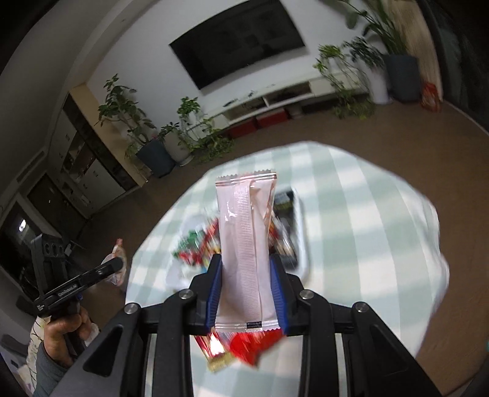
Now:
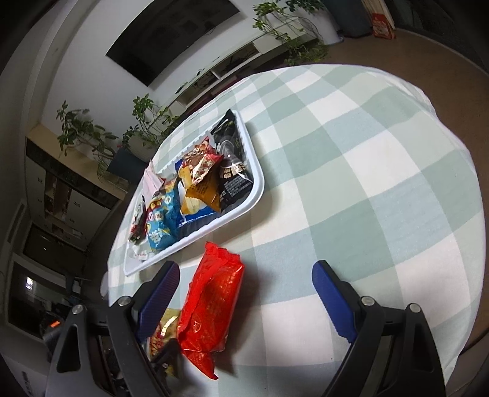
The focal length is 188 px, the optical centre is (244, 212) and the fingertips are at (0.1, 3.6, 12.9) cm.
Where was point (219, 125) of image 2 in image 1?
[279, 196]
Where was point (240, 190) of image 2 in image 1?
[287, 266]
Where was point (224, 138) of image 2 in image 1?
[282, 214]
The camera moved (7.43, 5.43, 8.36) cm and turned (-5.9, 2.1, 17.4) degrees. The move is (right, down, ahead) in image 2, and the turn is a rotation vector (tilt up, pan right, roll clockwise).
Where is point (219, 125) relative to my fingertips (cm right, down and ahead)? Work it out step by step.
Match in image 1: (279, 196)
Lens distortion: too large to triangulate
Estimated depth ~ 26.3 cm
Right of the camera ~ -3.9 cm
Down from the camera ~ -13.4 cm
Offset = (right, down, depth) - fingertips = (-3.9, -13.4, 26.3) - (0.1, 3.6, 12.9) = (-4.0, -17.0, 13.4) cm
If I closed now, would that point be between the fingertips? no
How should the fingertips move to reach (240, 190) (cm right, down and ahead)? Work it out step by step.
Match in image 1: (287, 266)
Lens distortion: too large to triangulate
Estimated depth ~ 19.2 cm
Right of the camera = (x - centre x) * depth / focal length = (240 - 244) * 19.2 / 188 = -0.4 cm
Down from the camera = (y - centre y) * depth / focal length = (190 - 212) * 19.2 / 188 = -2.2 cm
Offset = (right, down, depth) - fingertips = (-0.4, -2.2, 19.2) - (0.1, 3.6, 12.9) = (-0.5, -5.8, 6.3) cm
If I closed now, would that point be between the fingertips? no
